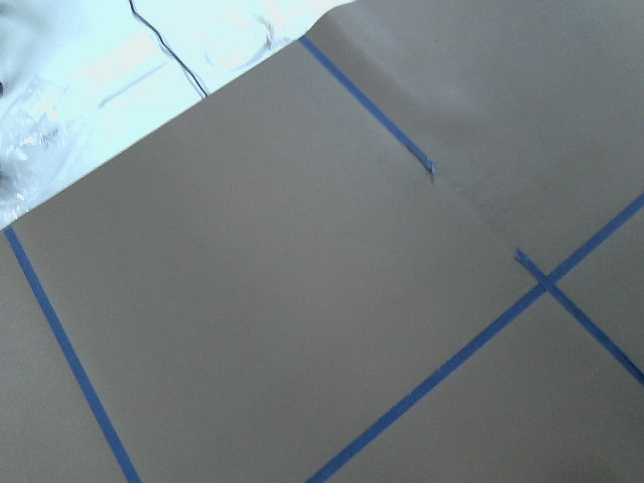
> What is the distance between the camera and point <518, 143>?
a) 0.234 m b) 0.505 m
b
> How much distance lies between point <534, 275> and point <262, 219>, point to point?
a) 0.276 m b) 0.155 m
a
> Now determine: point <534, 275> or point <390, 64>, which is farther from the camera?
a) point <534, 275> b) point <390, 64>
b
